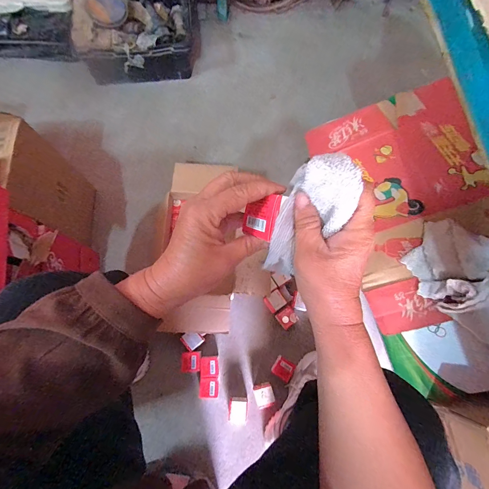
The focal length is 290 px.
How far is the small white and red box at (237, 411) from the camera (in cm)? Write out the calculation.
Opposite edges: (238, 397), (237, 426)
True size ≈ 6.6 cm
Size in pixels = √((238 - 237)² + (426 - 397)²) = 29 px
Distance from the camera = focal length · true size / size in pixels = 290 · 6.6 / 29 = 66.0 cm
